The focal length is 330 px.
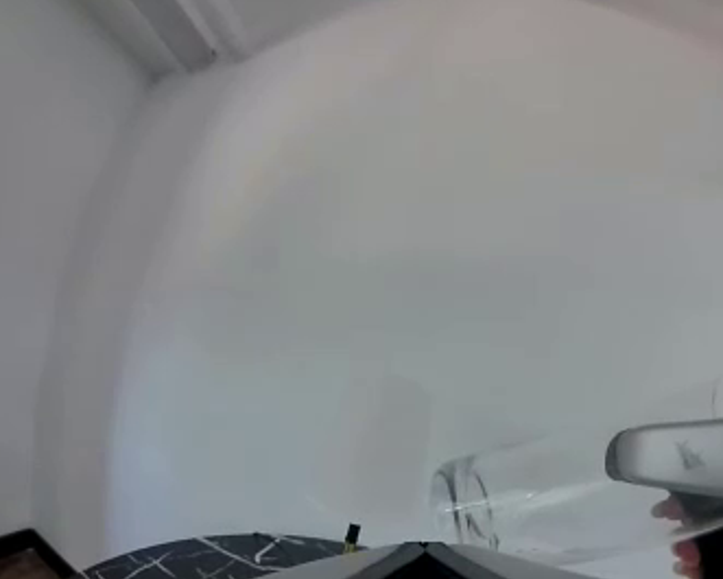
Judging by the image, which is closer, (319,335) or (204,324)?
(319,335)

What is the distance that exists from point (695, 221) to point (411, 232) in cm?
71.5

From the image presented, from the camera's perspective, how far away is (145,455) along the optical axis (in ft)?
2.62

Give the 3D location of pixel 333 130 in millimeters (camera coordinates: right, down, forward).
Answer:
(-83, -434, 910)

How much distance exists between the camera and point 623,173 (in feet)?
2.21

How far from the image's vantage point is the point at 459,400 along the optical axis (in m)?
0.62

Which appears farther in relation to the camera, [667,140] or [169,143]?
[169,143]

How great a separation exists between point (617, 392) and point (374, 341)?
538 mm

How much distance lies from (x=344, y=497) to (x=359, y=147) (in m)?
0.81

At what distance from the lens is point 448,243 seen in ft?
2.39

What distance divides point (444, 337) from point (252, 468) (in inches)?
21.42

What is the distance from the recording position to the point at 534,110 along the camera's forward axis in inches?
30.84

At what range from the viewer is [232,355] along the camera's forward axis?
79.4 cm

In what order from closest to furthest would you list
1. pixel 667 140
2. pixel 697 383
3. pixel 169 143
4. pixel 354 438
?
1. pixel 354 438
2. pixel 697 383
3. pixel 667 140
4. pixel 169 143

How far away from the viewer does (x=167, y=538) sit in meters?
0.71

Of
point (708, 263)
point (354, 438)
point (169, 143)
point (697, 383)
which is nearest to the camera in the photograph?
point (354, 438)

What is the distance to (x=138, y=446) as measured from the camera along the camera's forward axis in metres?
0.81

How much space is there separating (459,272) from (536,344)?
0.23 meters

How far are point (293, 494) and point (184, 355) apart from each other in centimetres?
46.3

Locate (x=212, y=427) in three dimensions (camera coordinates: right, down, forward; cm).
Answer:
(-38.2, 32.3, 75.7)

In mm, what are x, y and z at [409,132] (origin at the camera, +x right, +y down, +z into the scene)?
(112, -408, 846)

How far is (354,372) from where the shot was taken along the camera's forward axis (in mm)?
699

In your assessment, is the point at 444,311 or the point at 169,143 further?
the point at 169,143
